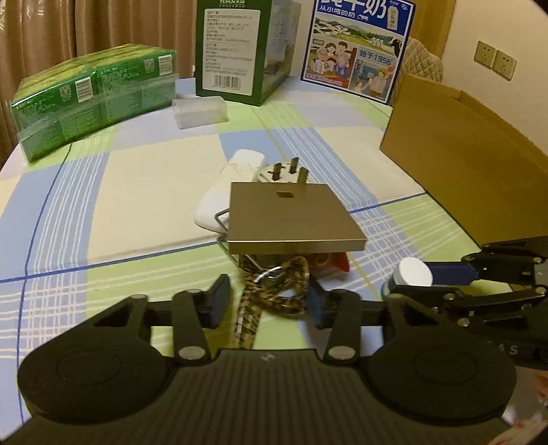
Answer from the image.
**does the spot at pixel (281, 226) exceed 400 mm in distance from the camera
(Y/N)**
N.

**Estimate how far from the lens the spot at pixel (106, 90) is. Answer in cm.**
~26.7 cm.

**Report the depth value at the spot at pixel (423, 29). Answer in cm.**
~55.1 cm.

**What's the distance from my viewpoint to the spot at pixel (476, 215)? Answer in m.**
~0.234 m.

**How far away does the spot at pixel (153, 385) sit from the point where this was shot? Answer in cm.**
~4.5 cm.

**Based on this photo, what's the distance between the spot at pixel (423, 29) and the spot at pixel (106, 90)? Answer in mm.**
~913 mm.

